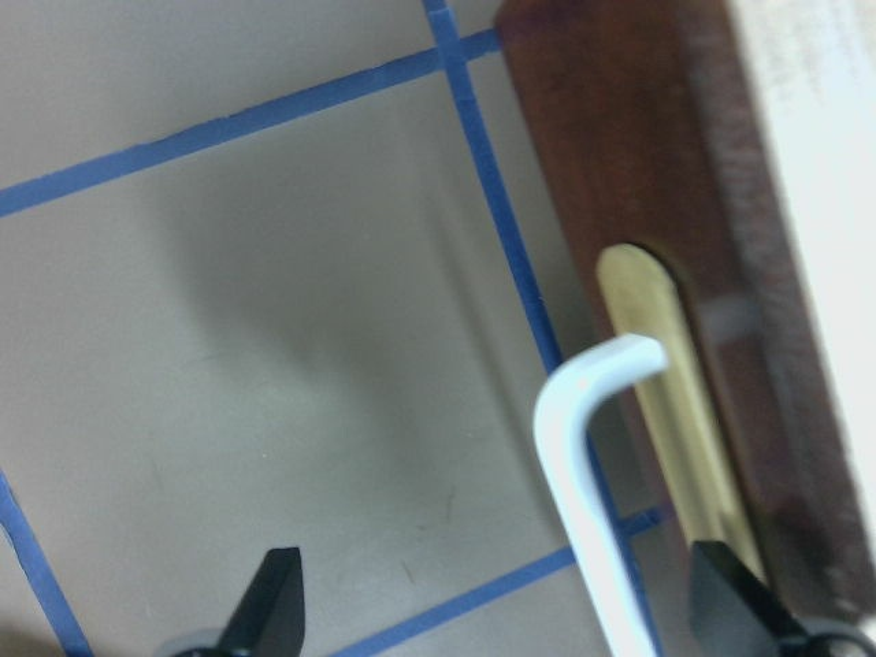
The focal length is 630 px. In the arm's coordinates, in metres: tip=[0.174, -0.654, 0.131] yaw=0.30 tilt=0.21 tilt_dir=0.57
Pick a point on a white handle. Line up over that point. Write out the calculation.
White handle: pixel (622, 362)
Where the gripper would land: (413, 441)
Gap right in the image ≈ 0.027 m
Gap up in the image ≈ 0.050 m
Image right, in the arm's axes = (cos(yaw), sin(yaw)) = (cos(0.30), sin(0.30)) = (0.955, 0.296)
Image up, in the arm's axes = (-sin(yaw), cos(yaw)) = (-0.296, 0.955)
Move = gap right × image right + gap up × image up = 0.027 × (0.955, 0.296) + 0.050 × (-0.296, 0.955) = (0.011, 0.056) m
Target = tip + move = (0.174, -0.654) + (0.011, 0.056) = (0.185, -0.598) m
Length of the move = √(0.011² + 0.056²) = 0.057 m
Lined up before moving (within 0.02 m)? 0.057 ≥ 0.02, so no
